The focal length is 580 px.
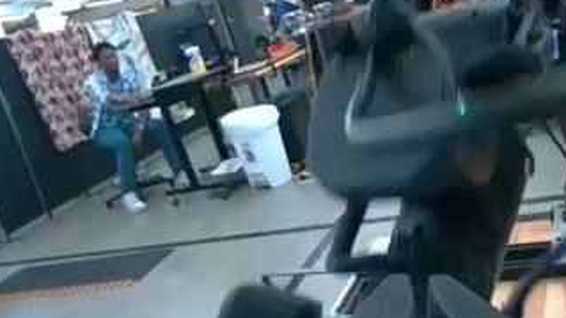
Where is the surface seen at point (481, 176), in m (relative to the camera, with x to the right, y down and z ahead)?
(0.083, 0.007, 0.231)

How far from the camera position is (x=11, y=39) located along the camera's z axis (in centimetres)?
558.5

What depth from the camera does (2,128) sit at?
540.0 centimetres

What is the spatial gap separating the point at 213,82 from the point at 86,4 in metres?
2.042

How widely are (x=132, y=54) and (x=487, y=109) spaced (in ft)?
16.243

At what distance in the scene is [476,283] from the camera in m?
0.247

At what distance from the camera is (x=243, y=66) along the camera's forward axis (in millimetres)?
5129

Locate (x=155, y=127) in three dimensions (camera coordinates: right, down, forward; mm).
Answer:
(-1039, -256, 5032)

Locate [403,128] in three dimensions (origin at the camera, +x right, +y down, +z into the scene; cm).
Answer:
(4.4, -1.1, 20.6)

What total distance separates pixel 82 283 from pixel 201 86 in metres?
1.674

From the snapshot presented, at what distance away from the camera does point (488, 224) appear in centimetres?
25.4

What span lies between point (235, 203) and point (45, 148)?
7.419ft

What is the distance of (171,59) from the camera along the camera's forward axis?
179.08 inches

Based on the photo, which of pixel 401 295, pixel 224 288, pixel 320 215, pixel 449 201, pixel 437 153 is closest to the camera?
pixel 401 295

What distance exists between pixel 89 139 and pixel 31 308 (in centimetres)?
262.1

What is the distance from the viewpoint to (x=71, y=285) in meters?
3.878

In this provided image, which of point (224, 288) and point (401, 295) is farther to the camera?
point (224, 288)

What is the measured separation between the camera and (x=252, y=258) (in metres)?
3.350

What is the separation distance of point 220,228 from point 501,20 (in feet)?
12.407

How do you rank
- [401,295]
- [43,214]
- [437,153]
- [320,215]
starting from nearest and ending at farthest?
[401,295], [437,153], [320,215], [43,214]

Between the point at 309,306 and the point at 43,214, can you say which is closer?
the point at 309,306

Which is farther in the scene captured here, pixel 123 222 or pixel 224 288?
pixel 123 222

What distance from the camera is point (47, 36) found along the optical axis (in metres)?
5.830
